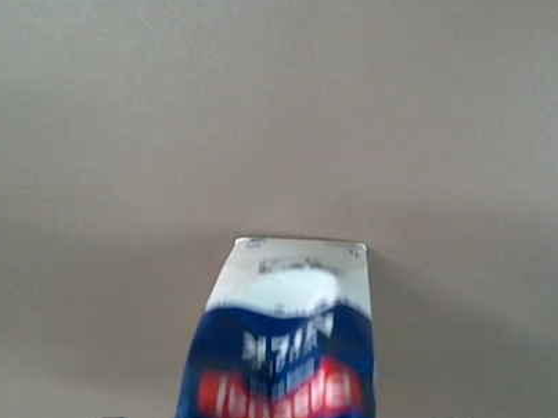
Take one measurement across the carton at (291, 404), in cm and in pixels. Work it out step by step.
True span: about 5.4 cm
Endpoints: (176, 404), (374, 404)
Apparent span = 374 - 176 = 198 px
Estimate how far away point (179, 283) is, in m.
0.312
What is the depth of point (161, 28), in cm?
27.6
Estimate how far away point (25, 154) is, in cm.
29.4
